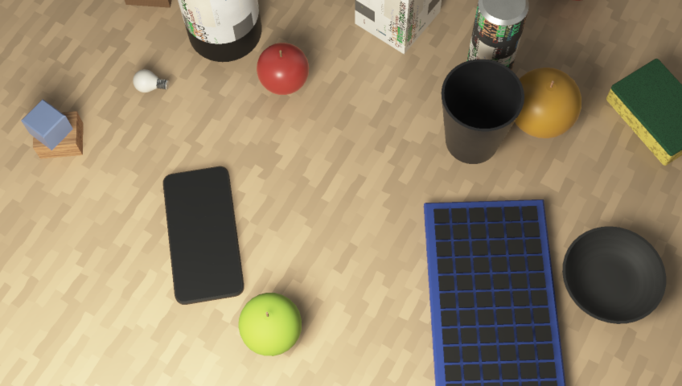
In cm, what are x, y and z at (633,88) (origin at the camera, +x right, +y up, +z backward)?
(32.7, 11.7, -110.4)

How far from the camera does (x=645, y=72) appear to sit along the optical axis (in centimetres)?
111.2

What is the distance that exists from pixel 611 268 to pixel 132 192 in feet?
1.731

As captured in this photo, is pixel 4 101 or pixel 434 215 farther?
pixel 4 101

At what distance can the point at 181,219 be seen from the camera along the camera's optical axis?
1.074 meters

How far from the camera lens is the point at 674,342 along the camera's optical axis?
101.9cm

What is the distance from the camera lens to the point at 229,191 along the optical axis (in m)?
1.086

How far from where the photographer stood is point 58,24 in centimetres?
118.7

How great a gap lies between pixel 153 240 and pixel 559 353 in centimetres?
44.6

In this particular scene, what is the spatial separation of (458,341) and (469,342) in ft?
0.036

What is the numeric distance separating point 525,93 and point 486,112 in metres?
0.057

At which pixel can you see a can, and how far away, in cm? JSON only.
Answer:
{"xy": [498, 30], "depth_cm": 103.4}

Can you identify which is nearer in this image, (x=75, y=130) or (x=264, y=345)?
(x=264, y=345)

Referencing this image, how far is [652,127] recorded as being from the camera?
1084mm

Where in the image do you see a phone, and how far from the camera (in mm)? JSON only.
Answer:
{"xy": [203, 236], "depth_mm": 1065}

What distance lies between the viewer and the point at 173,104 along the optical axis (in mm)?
1140

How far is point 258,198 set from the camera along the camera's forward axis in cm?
109.1

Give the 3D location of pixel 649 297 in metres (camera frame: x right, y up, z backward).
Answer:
(0.320, -0.109, -1.023)

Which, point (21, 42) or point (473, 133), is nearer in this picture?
point (473, 133)
